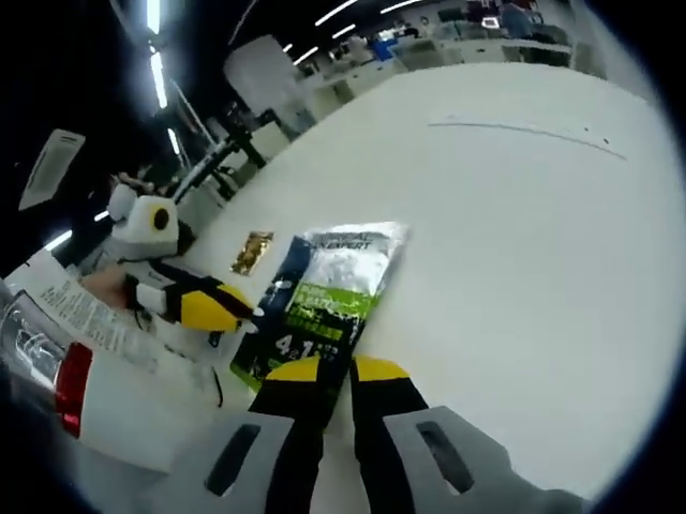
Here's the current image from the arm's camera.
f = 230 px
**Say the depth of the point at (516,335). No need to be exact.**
0.08 meters.

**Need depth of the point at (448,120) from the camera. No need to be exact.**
0.25 meters.

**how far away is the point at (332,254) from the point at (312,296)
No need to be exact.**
0.04 meters.

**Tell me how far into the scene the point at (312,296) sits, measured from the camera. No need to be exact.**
0.17 meters.

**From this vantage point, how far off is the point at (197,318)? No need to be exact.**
0.15 meters.

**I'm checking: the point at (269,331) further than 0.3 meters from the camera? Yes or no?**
No.

